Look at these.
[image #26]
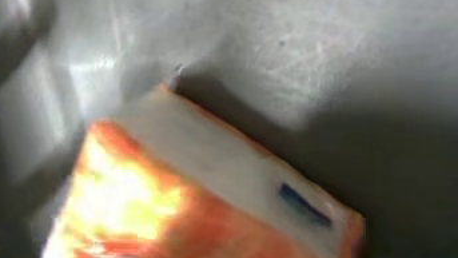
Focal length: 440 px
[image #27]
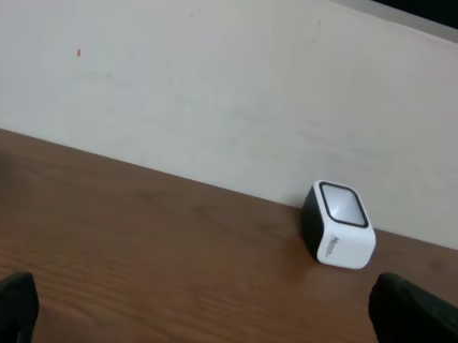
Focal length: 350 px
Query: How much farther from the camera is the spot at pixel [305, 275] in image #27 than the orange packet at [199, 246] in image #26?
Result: 41.3 cm
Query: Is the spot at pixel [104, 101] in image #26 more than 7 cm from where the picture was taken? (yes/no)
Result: yes
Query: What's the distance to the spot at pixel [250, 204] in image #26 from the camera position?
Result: 7.8 cm
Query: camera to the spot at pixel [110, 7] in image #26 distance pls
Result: 9.8 cm
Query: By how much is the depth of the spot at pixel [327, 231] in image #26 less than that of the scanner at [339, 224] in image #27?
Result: 43.6 cm
